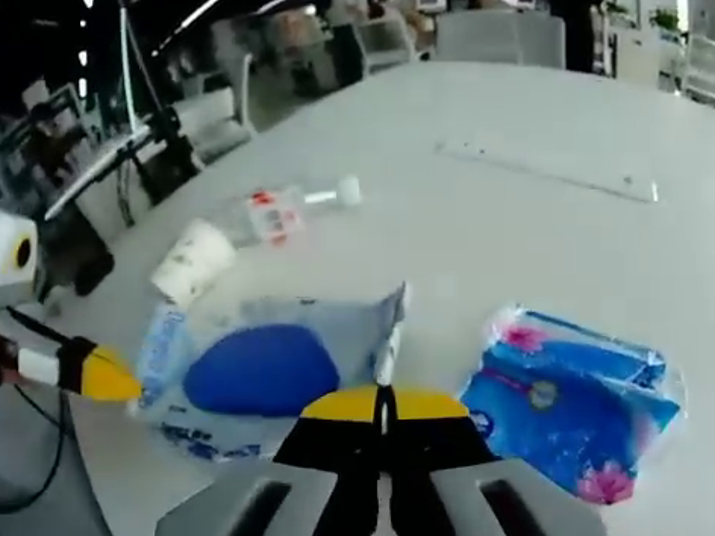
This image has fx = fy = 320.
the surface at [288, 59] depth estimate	371 cm.
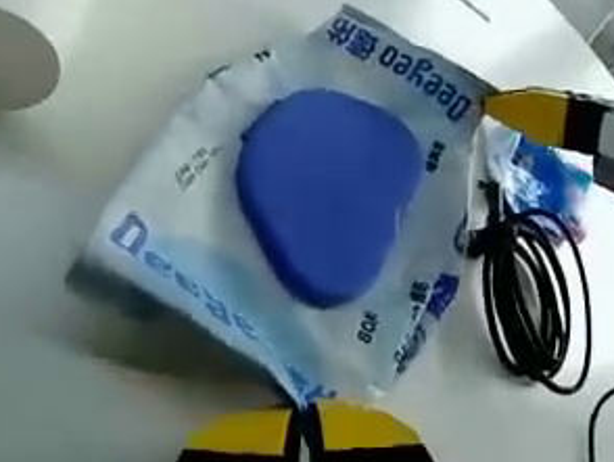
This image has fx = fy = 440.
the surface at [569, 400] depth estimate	24 cm.
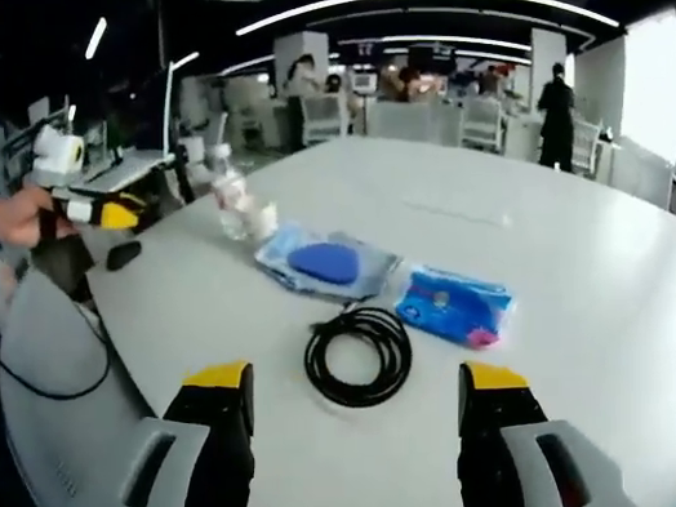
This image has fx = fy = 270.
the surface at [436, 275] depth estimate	32 cm.
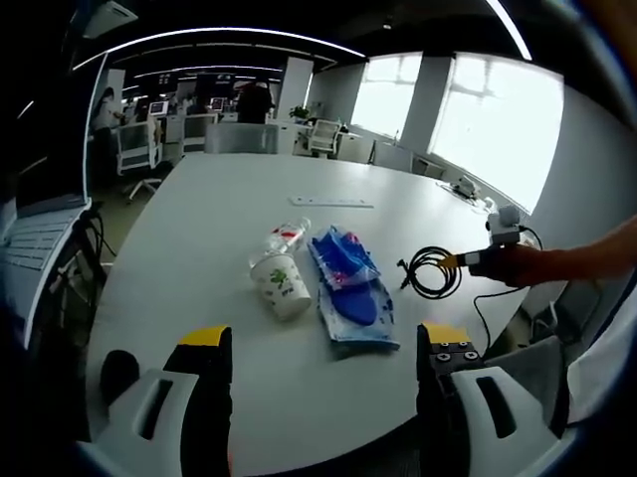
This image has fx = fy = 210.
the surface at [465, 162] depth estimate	217 cm.
